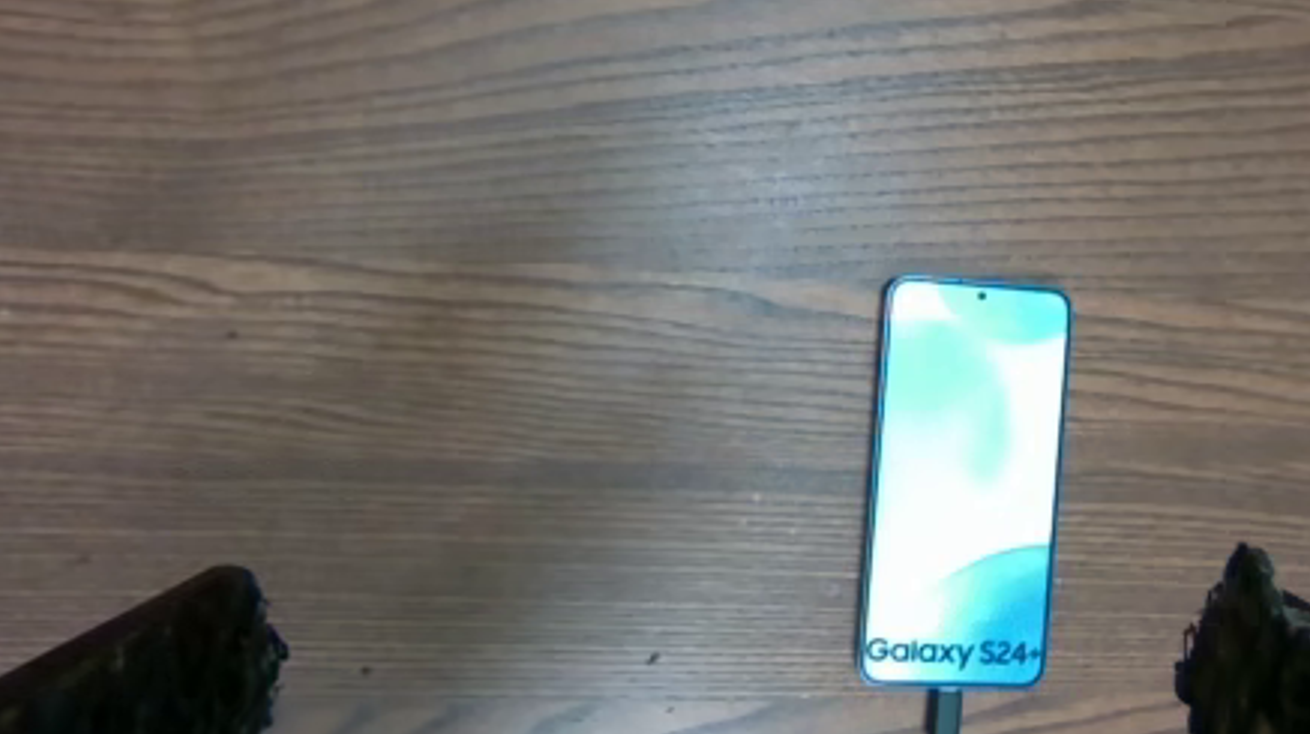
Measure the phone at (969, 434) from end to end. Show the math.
Actual size: about 15.6 cm
Edge pixels: (951, 683), (981, 283)
Size in the image = sqrt((981 - 951)^2 + (683 - 283)^2) = 401 px
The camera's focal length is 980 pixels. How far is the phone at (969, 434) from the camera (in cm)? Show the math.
Depth = focal length * actual size / size in the image = 980 * 15.6 / 401 = 38.1 cm
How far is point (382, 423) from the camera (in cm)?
35.4
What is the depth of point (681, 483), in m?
0.370
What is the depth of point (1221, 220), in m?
0.402
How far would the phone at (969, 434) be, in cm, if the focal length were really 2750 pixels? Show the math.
Depth = focal length * actual size / size in the image = 2750 * 15.6 / 401 = 107.0 cm
